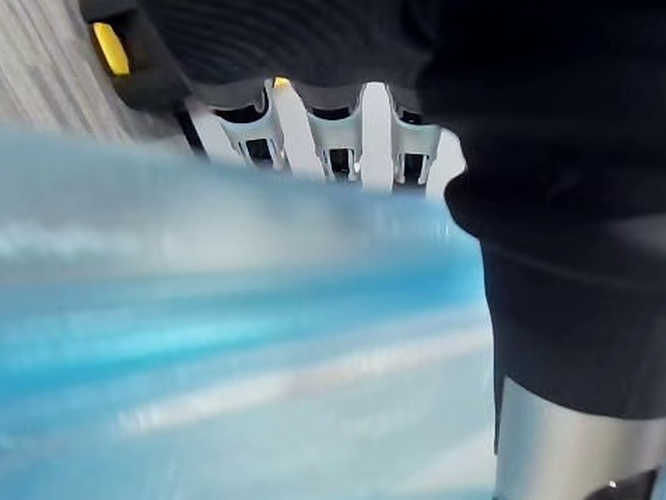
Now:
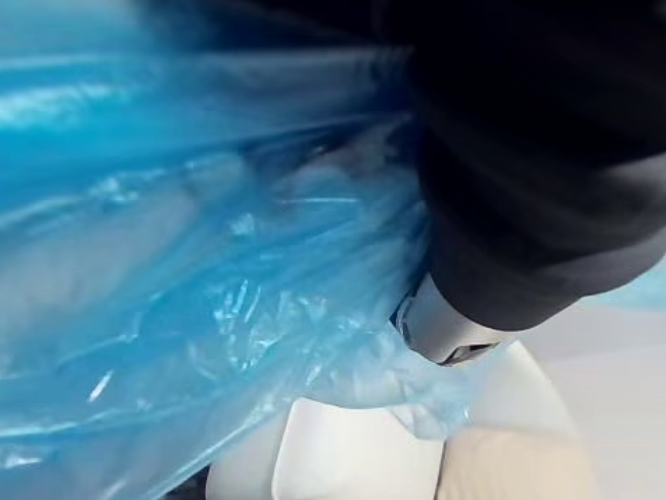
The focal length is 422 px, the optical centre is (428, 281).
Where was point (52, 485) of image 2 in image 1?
out of view
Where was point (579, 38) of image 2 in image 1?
on the gripper
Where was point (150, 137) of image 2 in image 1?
out of view
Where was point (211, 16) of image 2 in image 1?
moved
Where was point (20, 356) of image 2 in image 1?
out of view
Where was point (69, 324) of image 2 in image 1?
out of view
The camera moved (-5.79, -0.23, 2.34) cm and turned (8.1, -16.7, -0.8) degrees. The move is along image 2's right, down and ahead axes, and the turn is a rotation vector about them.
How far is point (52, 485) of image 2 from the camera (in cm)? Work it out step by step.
Same point in image 1: out of view, so can't triangulate
Depth by eye ≈ 12.5 cm
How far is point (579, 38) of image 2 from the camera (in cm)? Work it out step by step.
Same point in image 1: it moves with the camera, so can't triangulate
Depth by eye ≈ 4.5 cm
